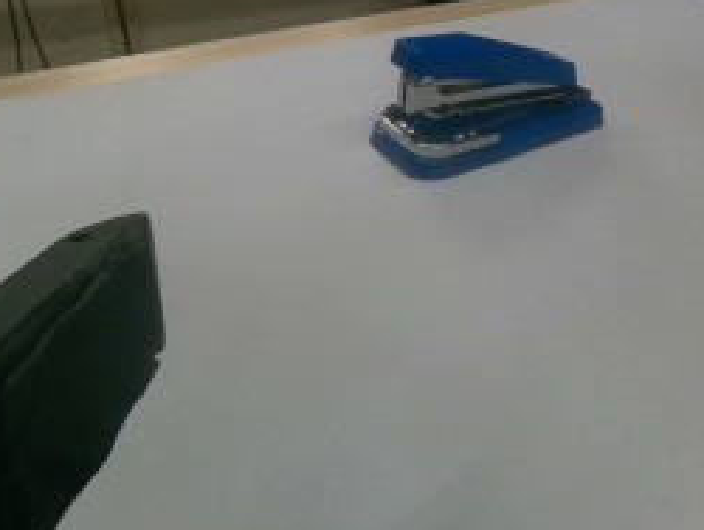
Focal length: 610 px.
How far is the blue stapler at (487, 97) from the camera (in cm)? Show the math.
Real size ≈ 6.0 cm
Endpoints: (487, 40), (487, 162)
Apparent size = 162 − 40 = 122 px
Depth = focal length × real size / apparent size = 610 × 6.0 / 122 = 30.0 cm
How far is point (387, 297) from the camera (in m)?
0.230
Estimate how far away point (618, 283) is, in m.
0.240
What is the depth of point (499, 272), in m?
0.244
